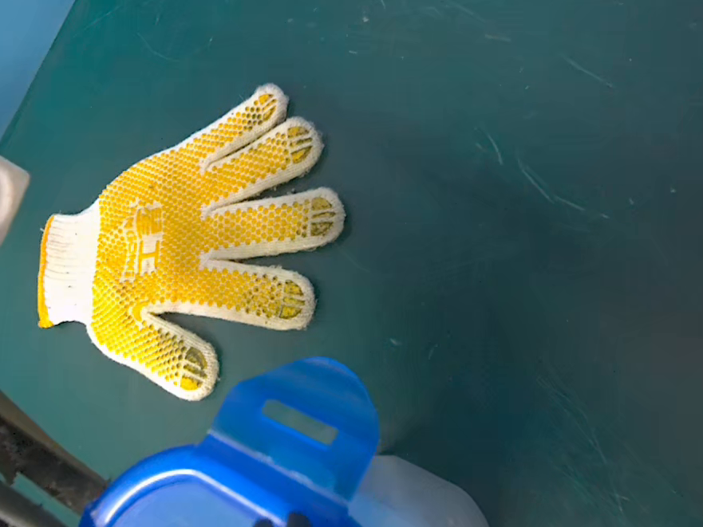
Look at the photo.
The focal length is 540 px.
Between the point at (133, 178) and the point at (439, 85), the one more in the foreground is the point at (439, 85).
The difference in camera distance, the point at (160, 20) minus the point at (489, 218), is 4.8 inches.
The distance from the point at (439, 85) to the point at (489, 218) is 2.7 inches.
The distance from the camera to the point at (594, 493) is 8.2 inches.
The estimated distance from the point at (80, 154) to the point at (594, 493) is 14.4 inches.
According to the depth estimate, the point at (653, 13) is 9.2 inches from the camera.
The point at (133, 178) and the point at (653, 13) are 11.1 inches apart.
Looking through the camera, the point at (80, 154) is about 14.8 inches away.
